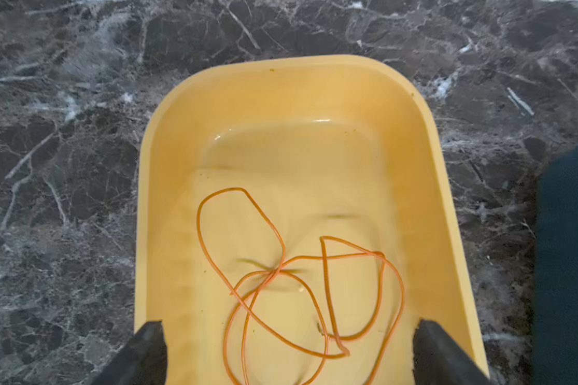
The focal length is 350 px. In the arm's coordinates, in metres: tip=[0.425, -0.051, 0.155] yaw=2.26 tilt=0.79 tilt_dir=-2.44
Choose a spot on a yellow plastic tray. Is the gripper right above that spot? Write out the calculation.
Yellow plastic tray: pixel (316, 132)
Spot straight below the gripper: (288, 301)
Offset right in the picture ≈ 0.021 m
Offset up in the picture ≈ 0.106 m
Picture right, in the arm's axes = (cos(yaw), sin(yaw)) = (cos(2.26), sin(2.26)) = (-0.636, 0.772)
Picture up, in the arm's axes = (-sin(yaw), cos(yaw)) = (-0.772, -0.636)
Move = offset right · picture right + offset up · picture up = 0.021 · (-0.636, 0.772) + 0.106 · (-0.772, -0.636) = (-0.095, -0.051) m
Target = tip + move = (0.425, -0.051) + (-0.095, -0.051) = (0.330, -0.102) m
Distance to move = √((-0.095)² + (-0.051)²) = 0.108 m
Lined up (within 0.02 m)? 0.108 ≥ 0.02, so no
